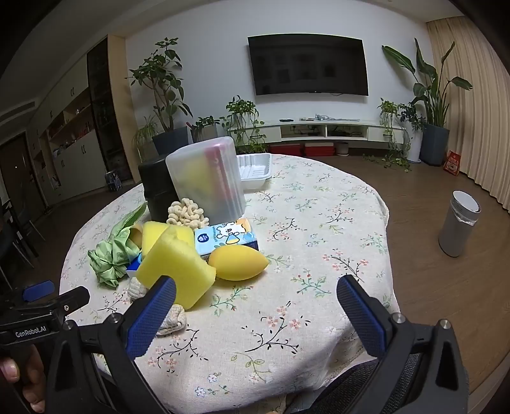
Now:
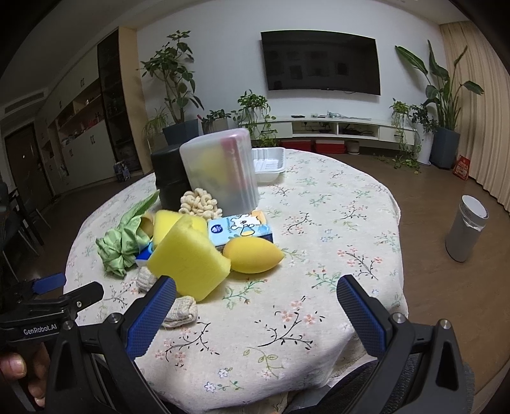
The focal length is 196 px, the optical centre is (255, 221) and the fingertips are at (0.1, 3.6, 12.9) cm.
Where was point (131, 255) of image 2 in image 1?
[122, 266]
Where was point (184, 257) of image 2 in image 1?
[170, 267]
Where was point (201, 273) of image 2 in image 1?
[187, 282]
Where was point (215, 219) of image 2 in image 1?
[202, 228]
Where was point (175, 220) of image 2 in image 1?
[161, 231]
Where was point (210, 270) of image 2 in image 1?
[196, 279]
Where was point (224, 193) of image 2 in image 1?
[210, 202]
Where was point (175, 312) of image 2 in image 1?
[164, 320]
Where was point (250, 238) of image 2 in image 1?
[235, 246]
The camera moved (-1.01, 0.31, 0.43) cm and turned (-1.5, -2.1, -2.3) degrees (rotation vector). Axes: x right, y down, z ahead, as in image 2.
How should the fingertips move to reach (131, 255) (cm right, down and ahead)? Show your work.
Match in image 1: (122, 266)
Lens distortion: too large to triangulate
Depth: about 21.6 cm
Right of the camera: about -16.2 cm
Down from the camera: about 4.5 cm
Offset = (right, down, depth) - fingertips = (-16.2, 4.5, 21.6) - (0.1, 3.6, 12.9) = (-16.3, 0.9, 8.7) cm
If I closed now, would that point be between the fingertips? no
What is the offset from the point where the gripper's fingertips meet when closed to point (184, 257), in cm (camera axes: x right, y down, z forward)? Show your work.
Match in image 1: (170, 267)
Lens distortion: small
With the camera's turn undone = (170, 267) rotated by (1.5, 2.1, 2.3) degrees = (177, 258)
Parallax in x = 177 - 184 = -7 px, too small to triangulate
Depth: about 15.6 cm
Right of the camera: about -6.0 cm
Down from the camera: about 3.1 cm
Offset = (right, down, depth) - fingertips = (-6.0, 3.1, 15.6) - (0.1, 3.6, 12.9) = (-6.1, -0.5, 2.7) cm
If I closed now, would that point be between the fingertips? no
